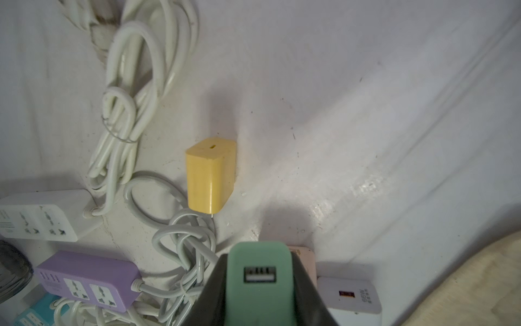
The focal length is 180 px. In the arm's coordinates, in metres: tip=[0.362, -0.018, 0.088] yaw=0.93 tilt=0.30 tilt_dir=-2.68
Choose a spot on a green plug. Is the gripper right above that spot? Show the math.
Green plug: at (260, 299)
Spot straight below the gripper: (280, 194)
Gap right in the picture ~ 0.008 m, ignoring height (the point only appears left of the landing spot because of the viewpoint)
Gap up in the picture ~ 0.008 m, ignoring height (the point only appears below the landing spot because of the viewpoint)
Picture right, in the arm's axes = (cos(yaw), sin(yaw)) = (cos(0.93), sin(0.93)) = (0.598, 0.802)
Picture up, in the arm's axes = (-sin(yaw), cos(yaw)) = (-0.802, 0.598)
Move = gap right * picture right + gap up * picture up = 0.008 * (0.598, 0.802) + 0.008 * (-0.802, 0.598) = (-0.002, 0.011) m
Target = tip + move = (0.362, -0.018) + (-0.002, 0.011) = (0.360, -0.007) m
Distance to move = sqrt((-0.002)**2 + 0.011**2) = 0.011 m
Lined up (within 0.02 m)? 0.011 < 0.02, so yes
